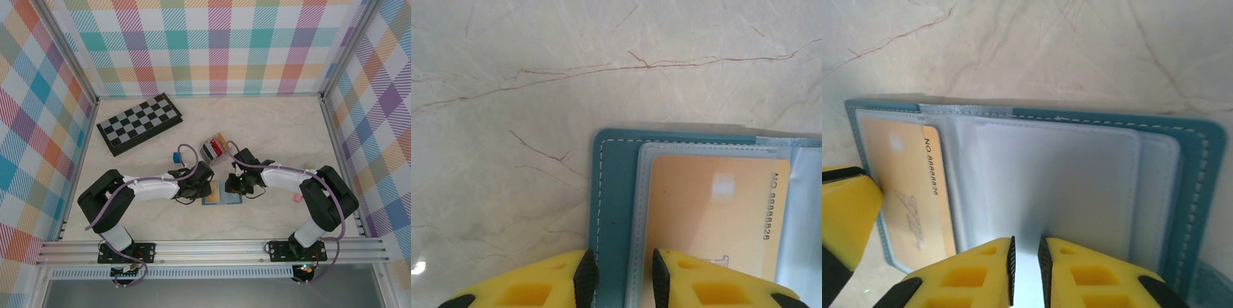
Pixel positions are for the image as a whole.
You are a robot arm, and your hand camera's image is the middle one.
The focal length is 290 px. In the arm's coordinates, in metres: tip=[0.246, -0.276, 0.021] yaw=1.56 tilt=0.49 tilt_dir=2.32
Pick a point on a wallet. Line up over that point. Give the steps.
Wallet: pixel (613, 198)
Where the gripper would land: (618, 260)
Gap right in the picture ≈ -0.002 m
Gap up in the picture ≈ 0.021 m
Picture right, in the arm's axes = (cos(yaw), sin(yaw)) = (cos(1.56), sin(1.56)) = (0.011, 1.000)
Picture up, in the arm's axes = (-sin(yaw), cos(yaw)) = (-1.000, 0.011)
Move = gap right · picture right + gap up · picture up = -0.002 · (0.011, 1.000) + 0.021 · (-1.000, 0.011) = (-0.021, -0.002) m
Goal = tip + move = (0.246, -0.276) + (-0.021, -0.002) = (0.225, -0.278) m
Length of the move = √((-0.021)² + (-0.002)²) = 0.021 m
Lined up before moving (within 0.02 m)? 0.021 ≥ 0.02, so no
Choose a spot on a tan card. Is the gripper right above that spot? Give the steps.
Tan card: pixel (713, 213)
Where the gripper would land: (618, 260)
Gap right in the picture ≈ 0.032 m
Gap up in the picture ≈ 0.014 m
Picture right, in the arm's axes = (cos(yaw), sin(yaw)) = (cos(1.56), sin(1.56)) = (0.011, 1.000)
Picture up, in the arm's axes = (-sin(yaw), cos(yaw)) = (-1.000, 0.011)
Move = gap right · picture right + gap up · picture up = 0.032 · (0.011, 1.000) + 0.014 · (-1.000, 0.011) = (-0.014, 0.032) m
Goal = tip + move = (0.246, -0.276) + (-0.014, 0.032) = (0.232, -0.244) m
Length of the move = √((-0.014)² + 0.032²) = 0.035 m
Lined up (within 0.02 m)? 0.035 ≥ 0.02, so no
